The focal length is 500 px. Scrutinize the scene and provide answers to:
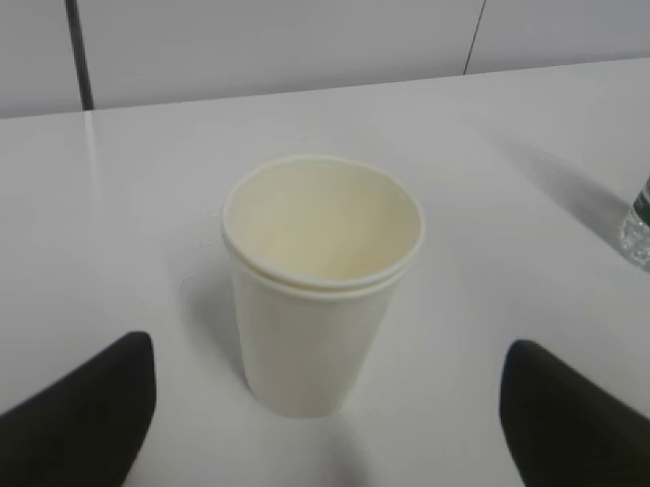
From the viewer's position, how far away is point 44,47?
1.165ft

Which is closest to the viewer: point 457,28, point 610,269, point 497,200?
point 610,269

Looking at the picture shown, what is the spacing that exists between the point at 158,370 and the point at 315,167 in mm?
110

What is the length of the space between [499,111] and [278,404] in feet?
1.245

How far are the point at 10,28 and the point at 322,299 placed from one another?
12.75 inches

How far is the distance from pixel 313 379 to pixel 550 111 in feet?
1.367

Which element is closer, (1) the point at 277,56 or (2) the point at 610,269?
(2) the point at 610,269

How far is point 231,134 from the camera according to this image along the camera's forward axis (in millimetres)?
382

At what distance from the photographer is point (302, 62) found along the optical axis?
1.499ft

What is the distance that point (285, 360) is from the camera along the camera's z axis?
0.181 m

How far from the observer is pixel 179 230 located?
288 mm

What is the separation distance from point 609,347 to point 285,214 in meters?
0.186

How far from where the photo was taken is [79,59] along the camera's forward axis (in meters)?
0.371

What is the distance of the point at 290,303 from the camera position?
0.155 m

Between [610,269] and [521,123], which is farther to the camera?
[521,123]

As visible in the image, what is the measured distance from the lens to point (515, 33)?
556mm

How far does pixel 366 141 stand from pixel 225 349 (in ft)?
0.742

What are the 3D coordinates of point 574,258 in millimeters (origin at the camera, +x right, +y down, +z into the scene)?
(156, 20, 314)

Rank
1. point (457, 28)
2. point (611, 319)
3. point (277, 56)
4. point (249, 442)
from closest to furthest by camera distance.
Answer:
point (249, 442) < point (611, 319) < point (277, 56) < point (457, 28)

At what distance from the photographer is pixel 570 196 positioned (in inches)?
14.68

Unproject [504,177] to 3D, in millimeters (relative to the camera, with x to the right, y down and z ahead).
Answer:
(136, -38, 382)

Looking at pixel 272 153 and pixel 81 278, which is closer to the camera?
pixel 81 278

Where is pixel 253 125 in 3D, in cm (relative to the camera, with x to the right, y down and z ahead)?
(-5.7, -8.1, 39.8)
